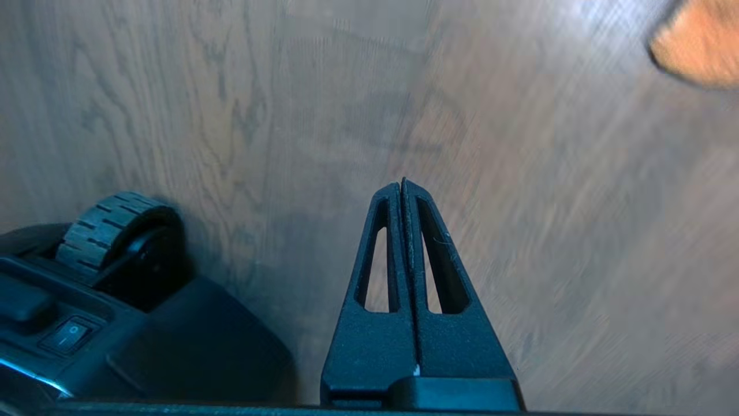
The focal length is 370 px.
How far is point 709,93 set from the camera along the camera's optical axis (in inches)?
11.20

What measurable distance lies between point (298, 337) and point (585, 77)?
48.5 centimetres

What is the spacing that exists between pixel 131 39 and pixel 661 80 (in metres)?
0.504

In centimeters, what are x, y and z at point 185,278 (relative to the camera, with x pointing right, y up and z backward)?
(-26.5, -10.0, -53.6)

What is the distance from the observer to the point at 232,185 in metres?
0.450

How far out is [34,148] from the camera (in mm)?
509

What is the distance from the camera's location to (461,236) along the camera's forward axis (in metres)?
0.402

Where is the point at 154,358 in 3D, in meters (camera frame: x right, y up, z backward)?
(-0.189, -0.133, -0.327)

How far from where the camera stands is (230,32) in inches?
14.21

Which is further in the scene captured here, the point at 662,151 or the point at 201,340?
the point at 201,340

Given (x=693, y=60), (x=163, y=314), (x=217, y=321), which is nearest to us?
(x=693, y=60)

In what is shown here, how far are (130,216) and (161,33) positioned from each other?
0.199 metres

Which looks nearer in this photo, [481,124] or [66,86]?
[481,124]

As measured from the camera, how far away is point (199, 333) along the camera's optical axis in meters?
0.411

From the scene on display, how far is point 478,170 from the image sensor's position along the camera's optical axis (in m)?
0.362

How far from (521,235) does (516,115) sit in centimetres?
12.7

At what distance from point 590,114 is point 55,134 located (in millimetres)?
631

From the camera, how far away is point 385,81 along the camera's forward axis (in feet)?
1.131

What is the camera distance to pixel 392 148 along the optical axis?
375 mm

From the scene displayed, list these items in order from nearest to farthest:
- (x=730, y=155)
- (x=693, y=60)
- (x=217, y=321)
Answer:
(x=693, y=60), (x=730, y=155), (x=217, y=321)

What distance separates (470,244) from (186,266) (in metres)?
0.403

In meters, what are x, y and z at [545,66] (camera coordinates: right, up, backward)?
(0.149, 0.119, -0.305)

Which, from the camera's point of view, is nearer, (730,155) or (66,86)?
(730,155)
